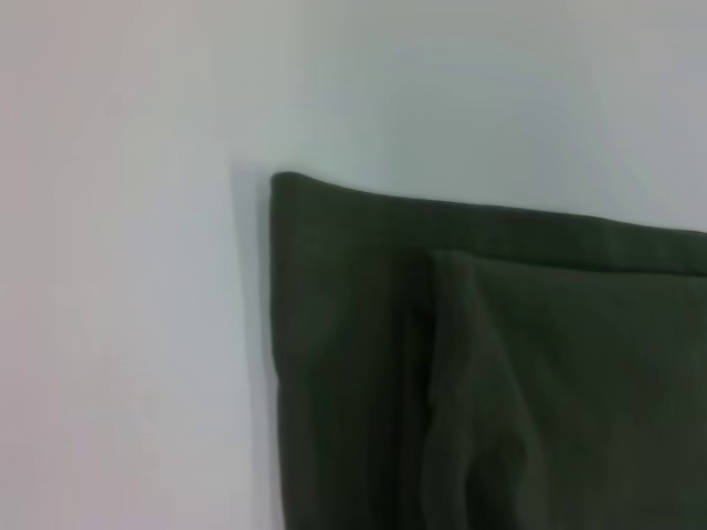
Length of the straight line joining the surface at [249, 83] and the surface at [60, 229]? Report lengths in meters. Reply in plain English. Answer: Straight-line distance, the surface at [249, 83] to the surface at [60, 229]: 0.079 metres.
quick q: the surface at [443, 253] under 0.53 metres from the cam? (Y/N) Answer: Y
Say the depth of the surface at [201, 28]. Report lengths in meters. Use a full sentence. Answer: Relative to the camera, the surface at [201, 28] sits at a depth of 0.224 metres.
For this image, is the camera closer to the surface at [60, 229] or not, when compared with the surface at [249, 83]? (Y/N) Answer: Y
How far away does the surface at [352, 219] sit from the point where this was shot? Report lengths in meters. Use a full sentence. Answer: The z-distance from the camera to the surface at [352, 219] is 0.226 metres.
